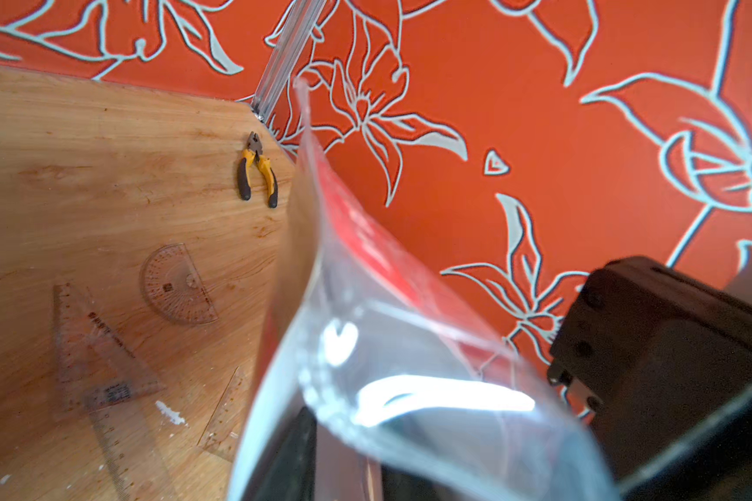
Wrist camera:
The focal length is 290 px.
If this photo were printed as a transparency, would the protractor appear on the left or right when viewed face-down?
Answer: Right.
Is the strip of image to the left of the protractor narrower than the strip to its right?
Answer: Yes.
